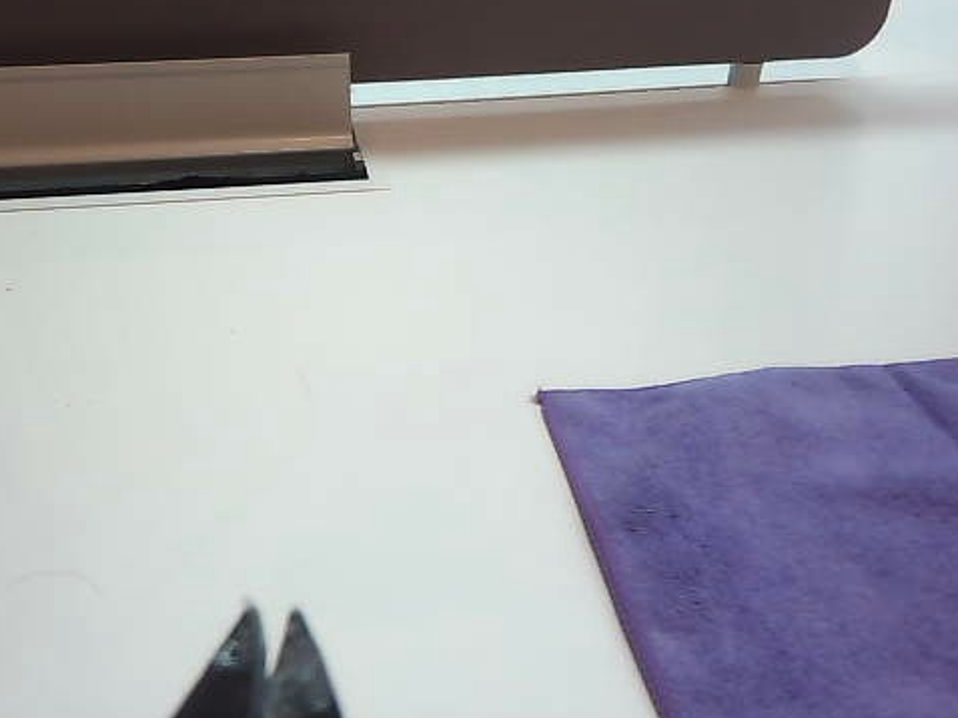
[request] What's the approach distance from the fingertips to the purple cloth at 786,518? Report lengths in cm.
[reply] Around 16.9 centimetres
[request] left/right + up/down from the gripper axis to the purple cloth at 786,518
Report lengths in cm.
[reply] Right 15.2 centimetres and down 14.1 centimetres
